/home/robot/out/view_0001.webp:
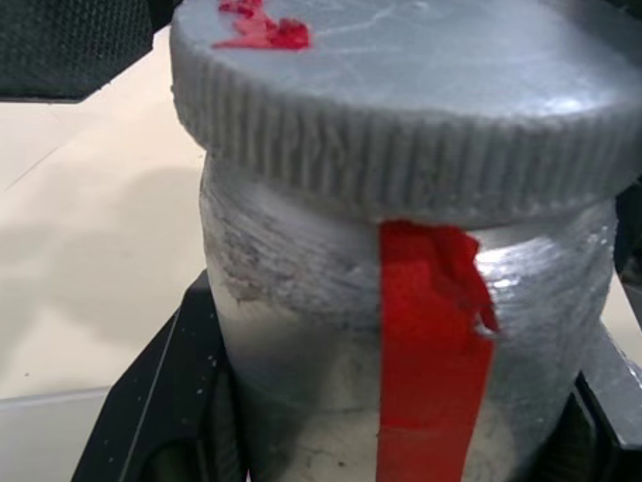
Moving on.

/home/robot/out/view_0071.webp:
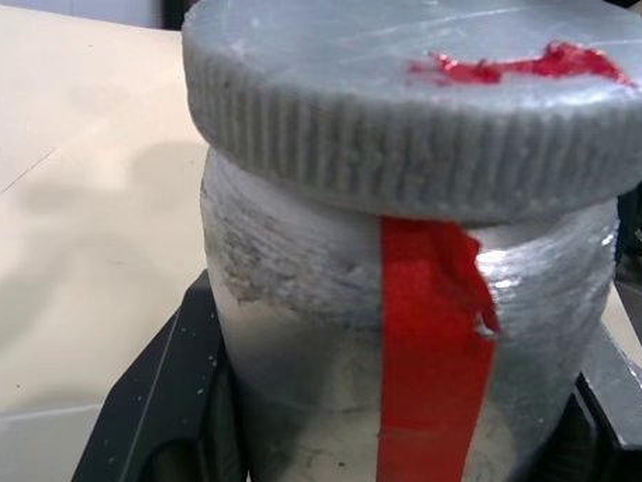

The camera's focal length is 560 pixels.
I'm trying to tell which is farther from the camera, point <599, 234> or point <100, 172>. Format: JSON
{"result": "point <100, 172>"}
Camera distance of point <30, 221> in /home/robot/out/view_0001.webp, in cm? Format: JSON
{"result_cm": 32.7}
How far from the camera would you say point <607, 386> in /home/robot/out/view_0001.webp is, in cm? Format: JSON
{"result_cm": 6.2}
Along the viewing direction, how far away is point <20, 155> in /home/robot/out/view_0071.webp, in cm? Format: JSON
{"result_cm": 38.9}
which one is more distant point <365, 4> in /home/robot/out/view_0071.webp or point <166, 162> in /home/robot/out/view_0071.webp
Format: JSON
{"result": "point <166, 162> in /home/robot/out/view_0071.webp"}
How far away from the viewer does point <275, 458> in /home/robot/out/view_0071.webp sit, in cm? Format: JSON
{"result_cm": 6.7}
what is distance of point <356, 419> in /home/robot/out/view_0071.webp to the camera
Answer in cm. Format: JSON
{"result_cm": 5.8}
